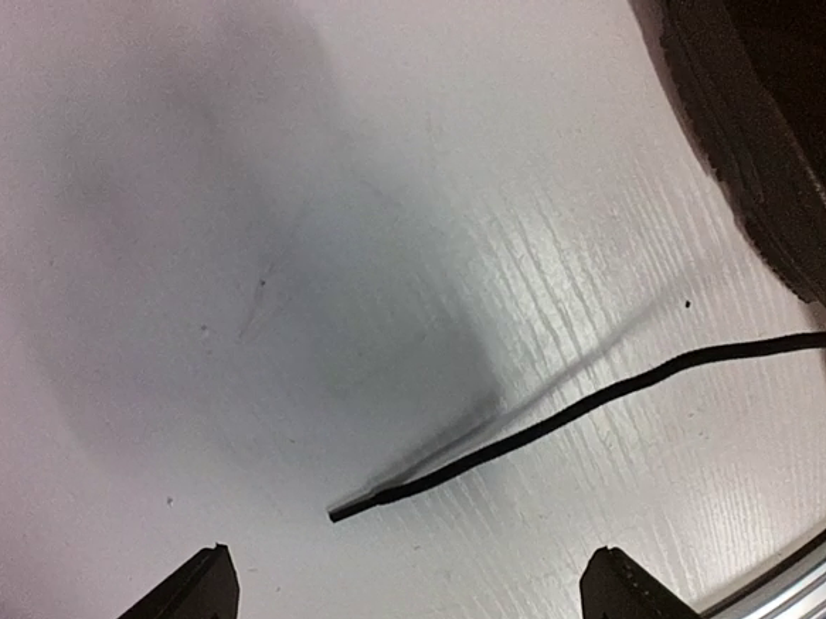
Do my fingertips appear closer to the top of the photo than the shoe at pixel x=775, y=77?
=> No.
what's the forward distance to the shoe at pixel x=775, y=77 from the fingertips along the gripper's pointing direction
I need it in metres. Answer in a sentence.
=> Ignoring sideways offset, the shoe at pixel x=775, y=77 is ahead of the fingertips along the gripper's axis by 0.035m.
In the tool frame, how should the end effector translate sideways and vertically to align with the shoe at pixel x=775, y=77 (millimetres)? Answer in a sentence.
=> To line the gripper up with the shoe at pixel x=775, y=77 in its own frame, it should move 83mm to the right and 106mm up.
